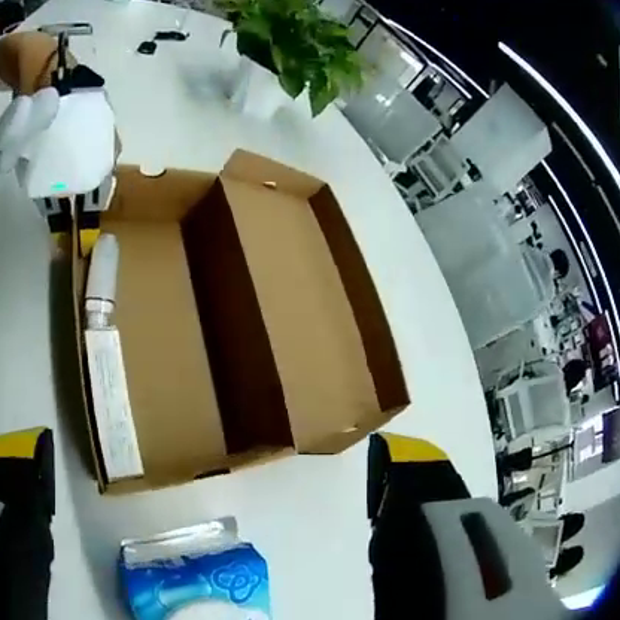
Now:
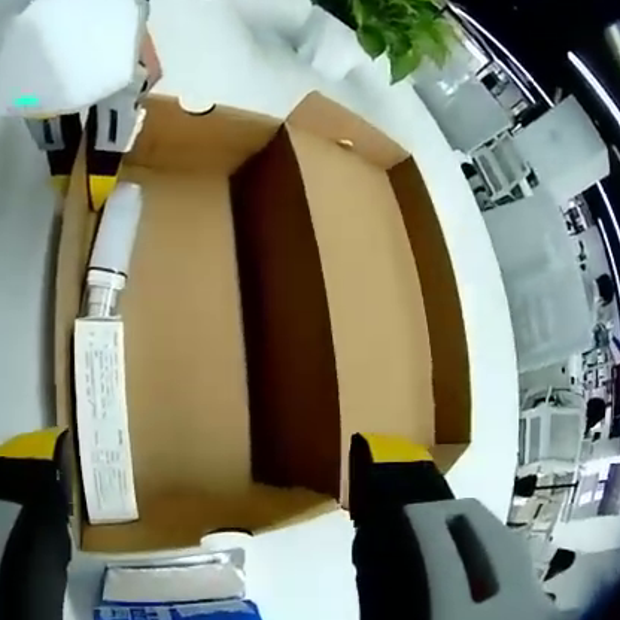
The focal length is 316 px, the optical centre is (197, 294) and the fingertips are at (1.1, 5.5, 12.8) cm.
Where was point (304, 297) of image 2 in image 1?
[244, 303]
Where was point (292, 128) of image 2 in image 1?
[225, 180]
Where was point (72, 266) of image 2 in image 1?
[75, 293]
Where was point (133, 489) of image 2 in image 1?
[138, 451]
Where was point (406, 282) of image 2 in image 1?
[331, 288]
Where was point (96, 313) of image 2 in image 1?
[95, 328]
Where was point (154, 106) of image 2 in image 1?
[121, 174]
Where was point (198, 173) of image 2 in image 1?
[157, 221]
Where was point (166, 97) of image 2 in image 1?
[130, 166]
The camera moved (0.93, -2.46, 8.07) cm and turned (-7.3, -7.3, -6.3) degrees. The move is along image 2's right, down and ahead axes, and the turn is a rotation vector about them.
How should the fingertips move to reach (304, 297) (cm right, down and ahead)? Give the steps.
Same point in image 1: (244, 303)
Lens distortion: small
With the camera's turn undone = (244, 303) rotated by (7.3, 7.3, 6.3) degrees = (287, 270)
Disparity in y = 270 - 297 = -27 px
Pixels from centre = 270 - 294 = -24 px
Depth = (focal length * move down - pixels from centre * move ahead) / disparity = (316 * (-2.46) - (-24) * 8.07) / (-27) = (-777.36 - (-193.68)) / (-27) = -583.68 / (-27) = 21.6 cm
Right of the camera ≈ 7.7 cm
Down from the camera ≈ 0.2 cm
Offset = (right, down, depth) - fingertips = (7.7, 0.2, 21.6) - (1.1, 5.5, 12.8) = (6.6, -5.3, 8.8) cm
Would closing now pinch that exact spot? no
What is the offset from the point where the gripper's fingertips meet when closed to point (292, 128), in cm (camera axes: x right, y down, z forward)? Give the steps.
Same point in image 1: (225, 180)
Lens distortion: too large to triangulate
Depth ≈ 22.9 cm
Right of the camera ≈ 8.0 cm
Down from the camera ≈ -13.9 cm
Offset = (right, down, depth) - fingertips = (8.0, -13.9, 22.9) - (1.1, 5.5, 12.8) = (6.9, -19.4, 10.1) cm
Would closing now pinch that exact spot? no
